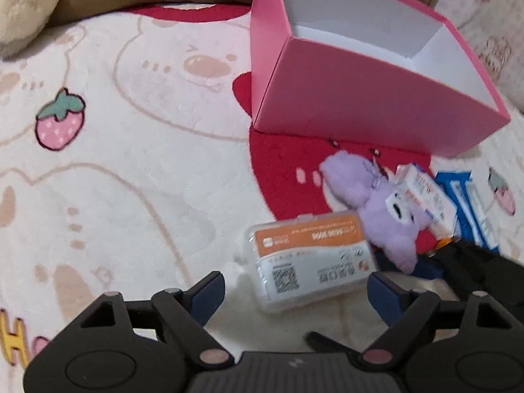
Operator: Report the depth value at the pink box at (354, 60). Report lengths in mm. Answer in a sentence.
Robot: From the lens, the pink box at (354, 60) is about 170 mm away.
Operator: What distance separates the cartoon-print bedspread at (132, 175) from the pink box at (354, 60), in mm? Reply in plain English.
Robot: Straight-line distance, the cartoon-print bedspread at (132, 175) to the pink box at (354, 60): 185 mm.
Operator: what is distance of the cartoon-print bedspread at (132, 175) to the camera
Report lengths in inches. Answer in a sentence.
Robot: The cartoon-print bedspread at (132, 175) is at a depth of 7.5 in.
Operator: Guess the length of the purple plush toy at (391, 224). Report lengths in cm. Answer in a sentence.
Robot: End to end, the purple plush toy at (391, 224) spans about 9.7 cm.
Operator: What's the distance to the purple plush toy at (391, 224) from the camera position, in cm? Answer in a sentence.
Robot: The camera is separated from the purple plush toy at (391, 224) by 20.2 cm.
